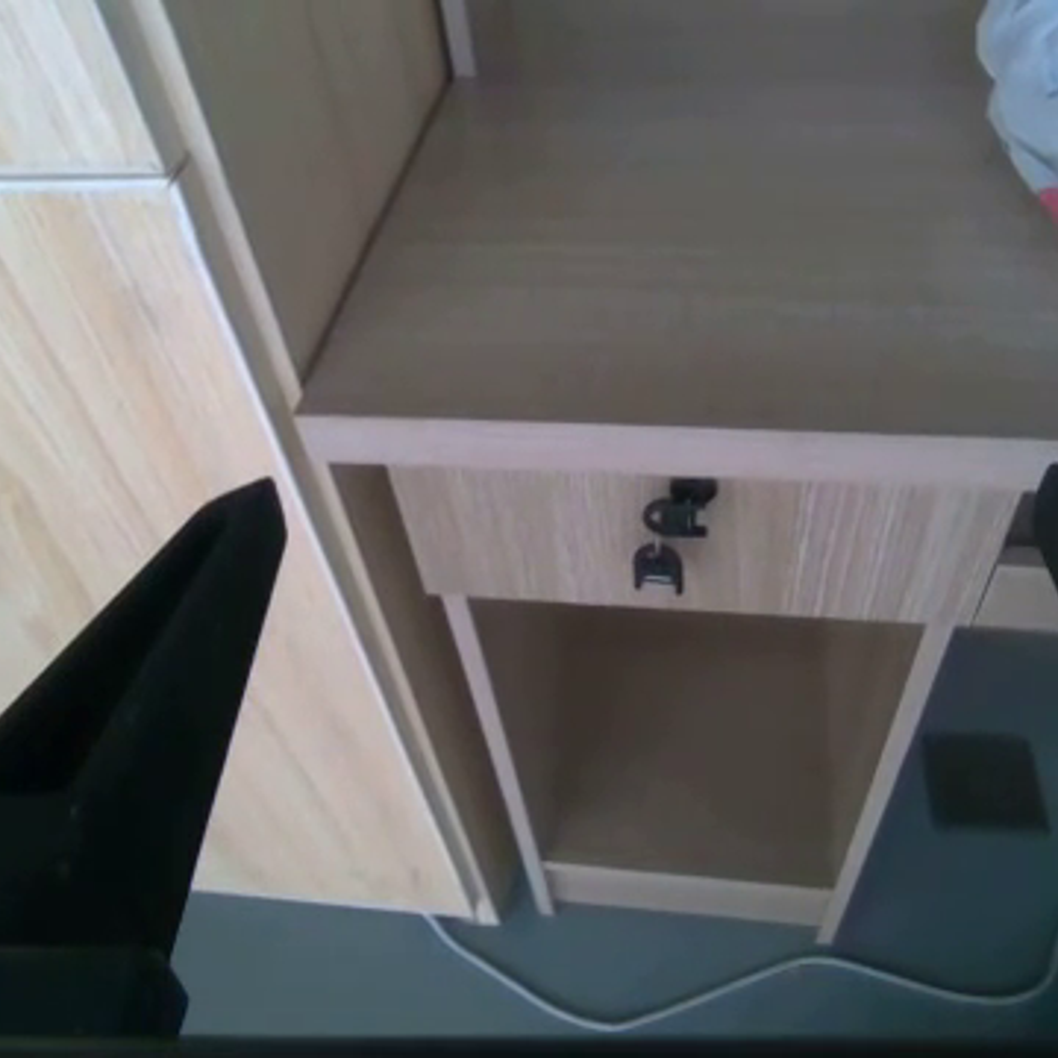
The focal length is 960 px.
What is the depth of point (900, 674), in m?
0.554
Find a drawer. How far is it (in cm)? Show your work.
Pixel: (853, 553)
Opposite edges: (410, 531), (994, 558)
Size in pixels = √((994 − 410)² + (558 − 531)²) = 585 px
True size ≈ 27.1 cm
Distance = focal length × true size / size in pixels = 960 × 27.1 / 585 = 44.5 cm
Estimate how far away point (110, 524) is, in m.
0.468
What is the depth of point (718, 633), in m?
0.955
